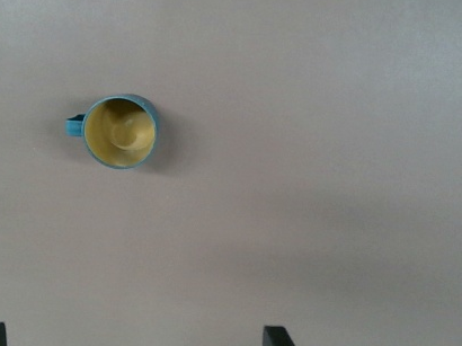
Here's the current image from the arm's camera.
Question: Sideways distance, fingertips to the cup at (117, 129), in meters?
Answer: 0.051 m left

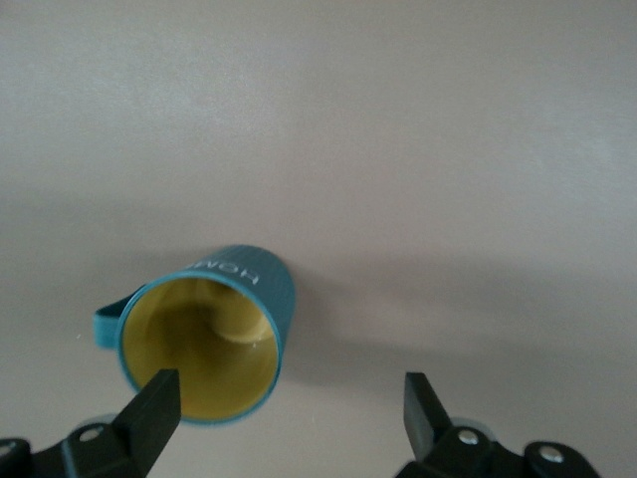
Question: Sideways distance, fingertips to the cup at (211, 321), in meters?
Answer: 0.070 m left

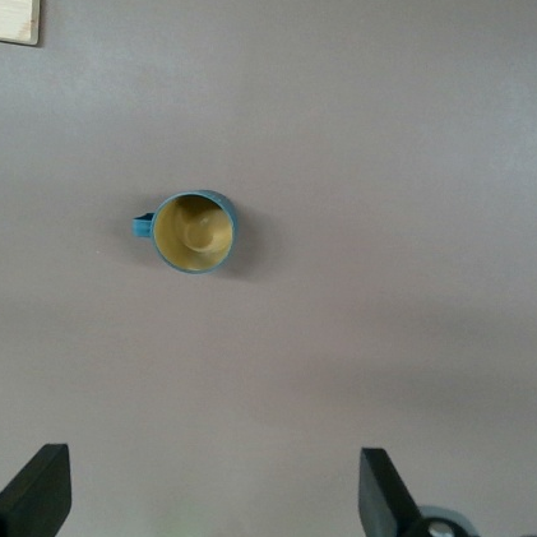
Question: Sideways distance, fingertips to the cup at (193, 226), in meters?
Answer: 0.054 m left

